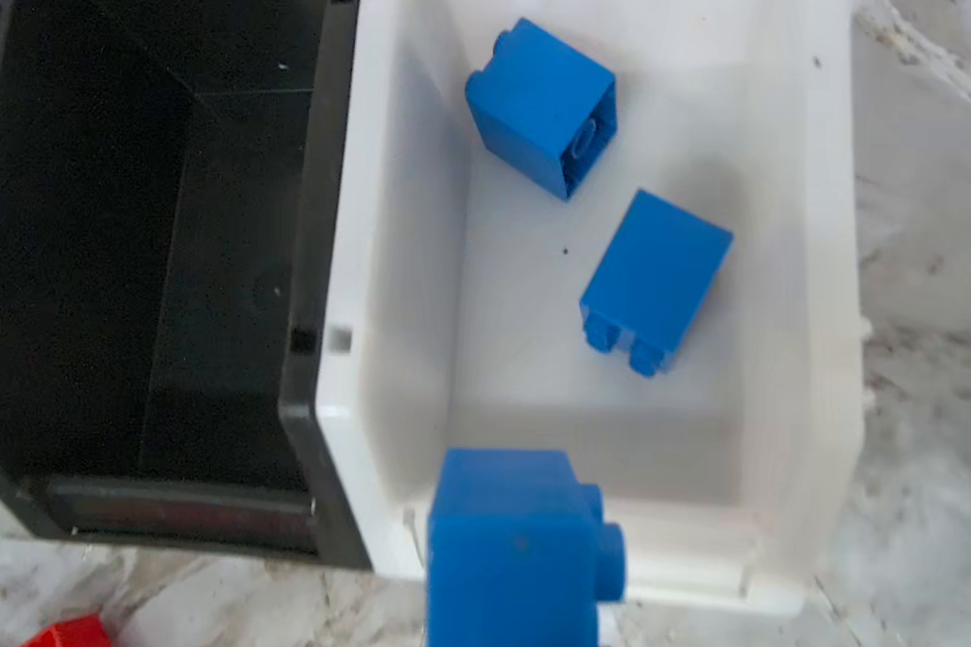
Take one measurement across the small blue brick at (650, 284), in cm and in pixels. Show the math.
Actual size ≈ 3.1 cm
Edge pixels: (602, 260), (698, 309)
Size in the image = √((698 - 602)² + (309 - 260)²) = 108 px
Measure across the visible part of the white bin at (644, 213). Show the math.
Actual size ≈ 11.8 cm
Edge pixels: (341, 205), (852, 219)
Size in the image = √((852 - 341)² + (219 - 205)²) = 511 px
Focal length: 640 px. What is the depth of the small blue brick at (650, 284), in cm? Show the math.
Depth = focal length × actual size / size in the image = 640 × 3.1 / 108 = 18.4 cm
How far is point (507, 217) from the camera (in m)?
0.230
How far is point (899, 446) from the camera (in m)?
0.200
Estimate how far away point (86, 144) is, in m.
0.213
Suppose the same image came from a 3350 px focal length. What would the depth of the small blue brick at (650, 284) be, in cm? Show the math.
Depth = focal length × actual size / size in the image = 3350 × 3.1 / 108 = 96.2 cm
